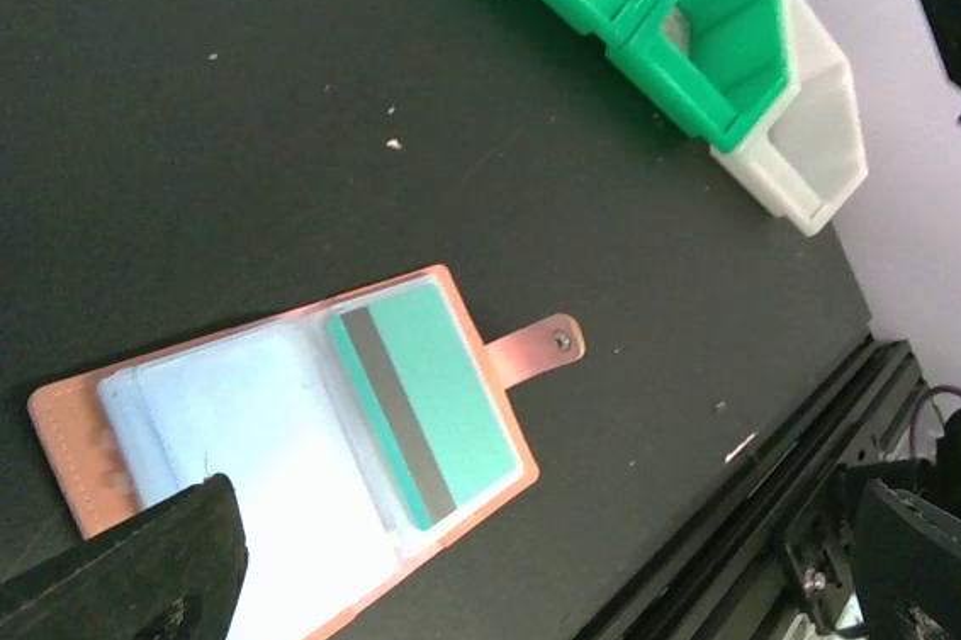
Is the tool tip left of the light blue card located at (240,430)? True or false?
False

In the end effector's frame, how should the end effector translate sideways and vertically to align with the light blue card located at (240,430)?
Left by 9.6 centimetres; down by 5.6 centimetres

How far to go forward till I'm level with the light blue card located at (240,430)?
9.3 centimetres

